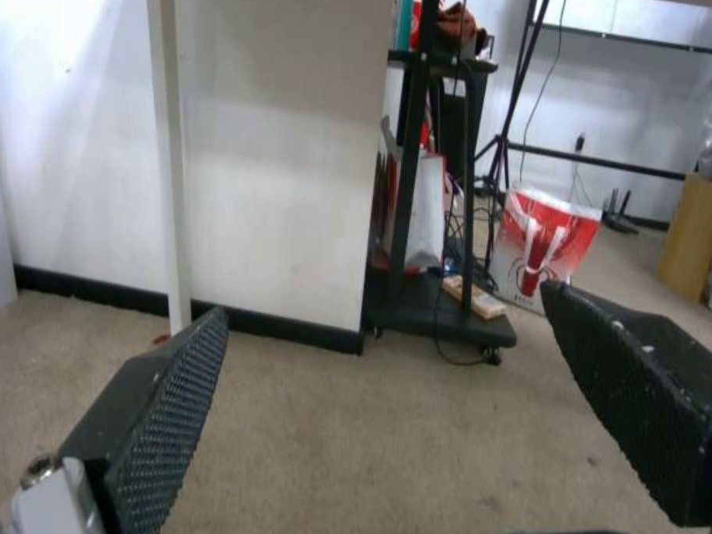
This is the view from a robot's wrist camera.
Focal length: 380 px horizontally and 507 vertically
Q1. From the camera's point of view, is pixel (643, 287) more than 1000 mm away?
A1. Yes

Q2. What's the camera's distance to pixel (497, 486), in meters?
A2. 0.69 m

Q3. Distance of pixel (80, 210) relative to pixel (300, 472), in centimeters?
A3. 73 cm

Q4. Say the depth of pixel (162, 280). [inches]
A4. 37 in

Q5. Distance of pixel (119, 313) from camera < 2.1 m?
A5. Yes

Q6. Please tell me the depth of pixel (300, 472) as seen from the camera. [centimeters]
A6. 65 cm

